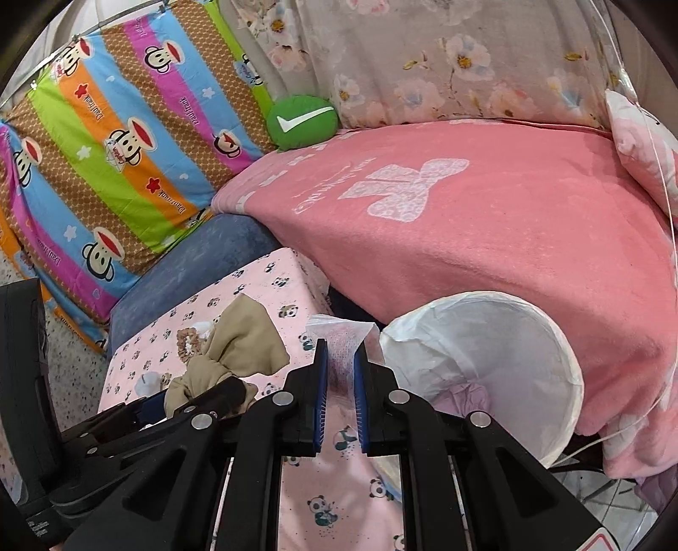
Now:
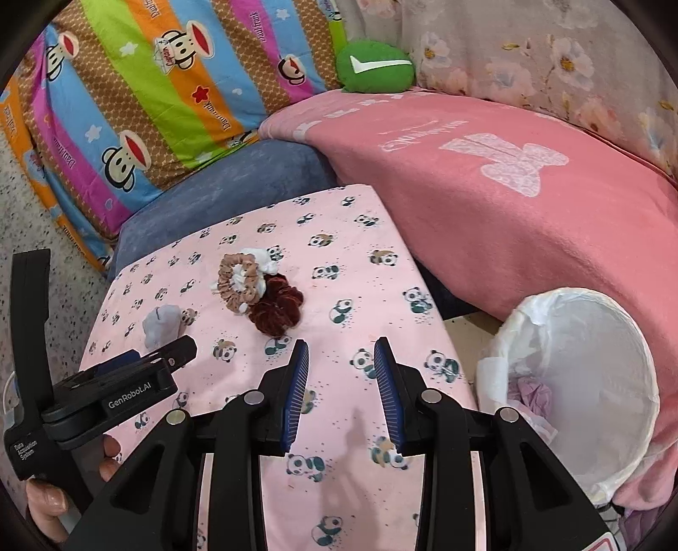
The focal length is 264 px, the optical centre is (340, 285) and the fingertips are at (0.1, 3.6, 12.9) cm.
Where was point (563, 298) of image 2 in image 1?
[439, 308]
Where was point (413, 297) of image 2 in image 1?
[305, 339]
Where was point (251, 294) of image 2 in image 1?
[197, 356]
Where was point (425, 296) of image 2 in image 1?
[312, 336]
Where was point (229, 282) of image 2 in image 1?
[185, 350]
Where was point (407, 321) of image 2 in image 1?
[302, 358]
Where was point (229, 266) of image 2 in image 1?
[182, 338]
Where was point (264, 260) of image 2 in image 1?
[205, 330]
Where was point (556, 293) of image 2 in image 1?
[427, 307]
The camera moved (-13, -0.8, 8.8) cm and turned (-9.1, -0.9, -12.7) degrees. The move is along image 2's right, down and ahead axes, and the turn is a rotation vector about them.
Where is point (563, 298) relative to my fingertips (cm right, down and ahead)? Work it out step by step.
In image 1: (439, 308)
Lens distortion: too large to triangulate
Depth ≈ 21.7 cm
Right of the camera ≈ 25.2 cm
Down from the camera ≈ 1.4 cm
From the fingertips = (right, down, depth) - fingertips = (25.2, 1.4, 21.7) - (0.1, 3.6, 12.9) = (25.1, -2.2, 8.8) cm
Between the fingers? no
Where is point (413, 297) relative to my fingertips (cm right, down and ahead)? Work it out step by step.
In image 1: (305, 339)
Lens distortion: small
Without the rotation = (305, 339) rotated by (9.1, 0.9, 12.7) degrees = (304, 288)
Parallax in x = 304 - 413 = -109 px
Pixels from centre = 304 - 340 = -36 px
Depth = (focal length × move right - pixels from centre × move ahead) / parallax = (264 × (-13) - (-36) × 8.8) / (-109) = (-3432 - (-316.8)) / (-109) = -3115.2 / (-109) = 28.6 cm
Right of the camera ≈ 8.1 cm
Down from the camera ≈ 1.4 cm
From the fingertips = (right, down, depth) - fingertips = (8.1, 1.4, 28.6) - (0.1, 3.6, 12.9) = (8.0, -2.2, 15.7) cm
Between the fingers? no
